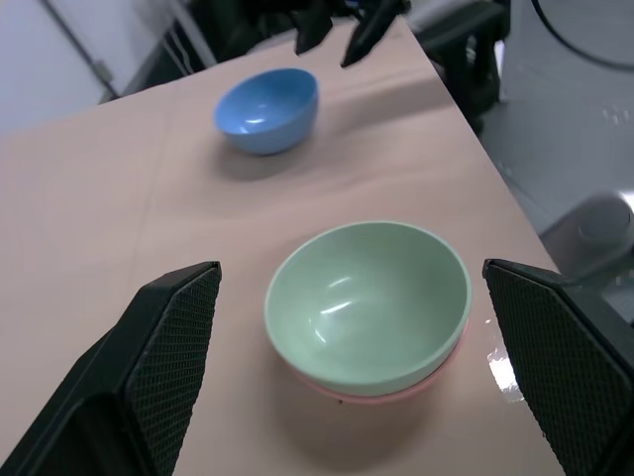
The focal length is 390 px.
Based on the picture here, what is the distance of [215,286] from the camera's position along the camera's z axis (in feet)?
0.334

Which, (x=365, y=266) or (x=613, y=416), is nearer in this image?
(x=613, y=416)

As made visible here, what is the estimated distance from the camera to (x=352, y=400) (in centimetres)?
22.8

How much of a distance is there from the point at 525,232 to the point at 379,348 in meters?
0.159

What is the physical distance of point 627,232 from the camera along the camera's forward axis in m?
0.417

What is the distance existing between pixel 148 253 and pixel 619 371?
433 mm

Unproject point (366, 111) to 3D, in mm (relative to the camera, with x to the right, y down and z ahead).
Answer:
(60, -159, 482)

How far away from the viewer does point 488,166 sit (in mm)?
382

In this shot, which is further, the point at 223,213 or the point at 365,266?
the point at 223,213

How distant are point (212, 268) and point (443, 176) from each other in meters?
0.331

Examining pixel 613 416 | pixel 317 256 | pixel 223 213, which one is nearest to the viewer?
pixel 613 416

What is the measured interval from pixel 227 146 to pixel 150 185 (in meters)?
0.113

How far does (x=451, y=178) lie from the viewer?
38.2 cm

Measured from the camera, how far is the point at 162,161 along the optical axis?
1.756ft

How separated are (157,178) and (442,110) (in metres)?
0.368

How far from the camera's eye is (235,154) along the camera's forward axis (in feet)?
1.623

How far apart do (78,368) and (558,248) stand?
21.45 inches

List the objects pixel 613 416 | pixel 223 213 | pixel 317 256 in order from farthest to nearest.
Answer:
pixel 223 213
pixel 317 256
pixel 613 416

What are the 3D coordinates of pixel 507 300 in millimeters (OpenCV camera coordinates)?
(45, 15, 93)

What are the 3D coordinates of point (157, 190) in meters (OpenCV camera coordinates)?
(-0.203, -0.062, 0.493)

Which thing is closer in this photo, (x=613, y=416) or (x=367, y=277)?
(x=613, y=416)

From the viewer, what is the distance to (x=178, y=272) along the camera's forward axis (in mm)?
92

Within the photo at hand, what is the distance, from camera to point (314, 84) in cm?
46.7
